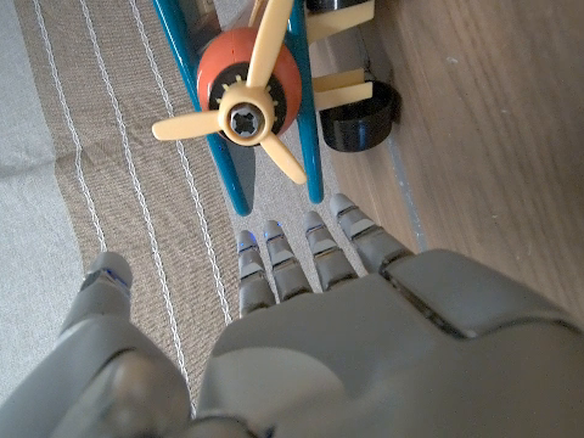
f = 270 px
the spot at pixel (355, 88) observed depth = 218 millimetres
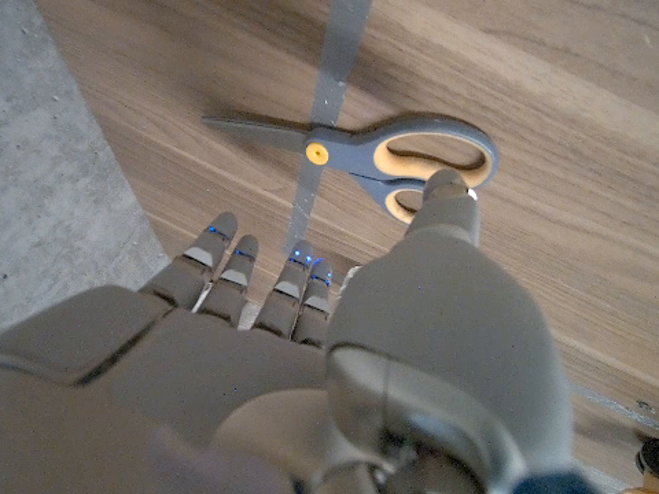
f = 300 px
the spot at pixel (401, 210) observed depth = 234 millimetres
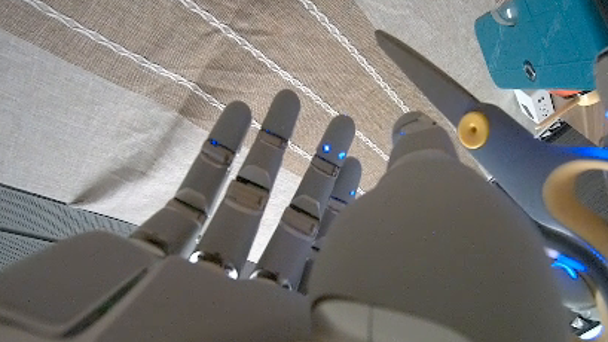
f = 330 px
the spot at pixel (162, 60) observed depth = 543 millimetres
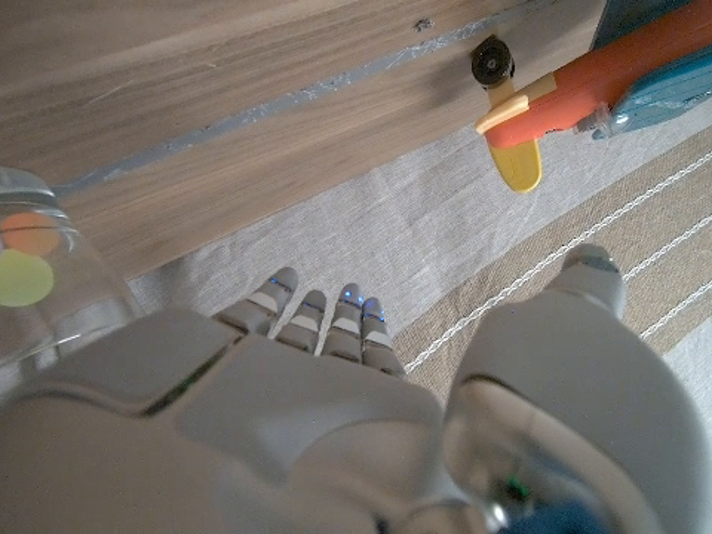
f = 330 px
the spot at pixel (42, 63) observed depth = 172 millimetres
